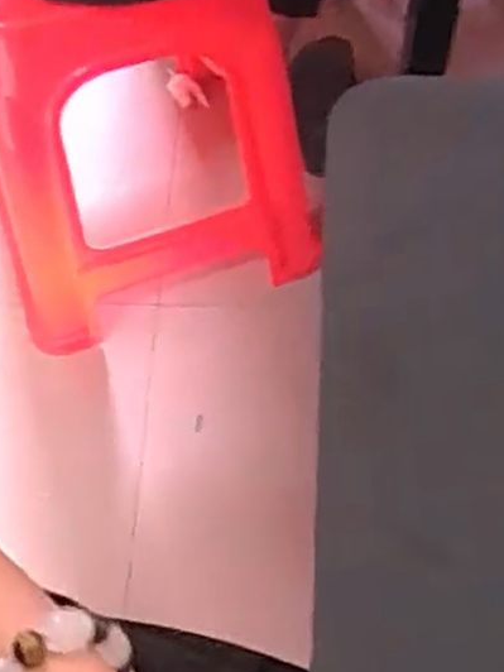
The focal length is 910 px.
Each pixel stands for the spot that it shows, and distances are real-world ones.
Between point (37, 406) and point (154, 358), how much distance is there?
0.16m

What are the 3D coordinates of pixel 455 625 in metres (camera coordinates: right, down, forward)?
(0.086, 0.121, 0.393)

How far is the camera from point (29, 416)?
1145 mm

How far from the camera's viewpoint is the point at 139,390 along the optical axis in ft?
3.64

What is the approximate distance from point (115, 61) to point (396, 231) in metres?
0.56

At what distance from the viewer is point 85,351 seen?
1.11 metres

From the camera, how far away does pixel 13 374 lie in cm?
113.9

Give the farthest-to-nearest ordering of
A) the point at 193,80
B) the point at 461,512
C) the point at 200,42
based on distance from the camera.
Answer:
the point at 193,80 > the point at 200,42 > the point at 461,512

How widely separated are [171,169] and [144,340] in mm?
324

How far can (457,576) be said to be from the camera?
1.278ft

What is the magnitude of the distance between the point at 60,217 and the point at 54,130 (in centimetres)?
12.5

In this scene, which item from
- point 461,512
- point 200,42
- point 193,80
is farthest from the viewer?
point 193,80

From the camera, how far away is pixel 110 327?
1.13 meters

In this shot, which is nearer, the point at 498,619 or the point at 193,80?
the point at 498,619

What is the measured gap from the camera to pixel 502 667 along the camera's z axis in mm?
390

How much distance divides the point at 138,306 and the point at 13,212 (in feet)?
0.67

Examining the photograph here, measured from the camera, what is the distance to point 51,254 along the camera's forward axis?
3.369 feet

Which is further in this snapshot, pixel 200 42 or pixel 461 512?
pixel 200 42

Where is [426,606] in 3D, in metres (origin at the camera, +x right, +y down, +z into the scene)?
(0.073, 0.113, 0.390)

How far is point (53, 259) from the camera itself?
1.03 metres

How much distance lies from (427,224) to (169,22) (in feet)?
1.74

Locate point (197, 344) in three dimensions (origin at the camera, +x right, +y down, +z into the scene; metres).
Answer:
(-0.066, 0.008, 1.114)
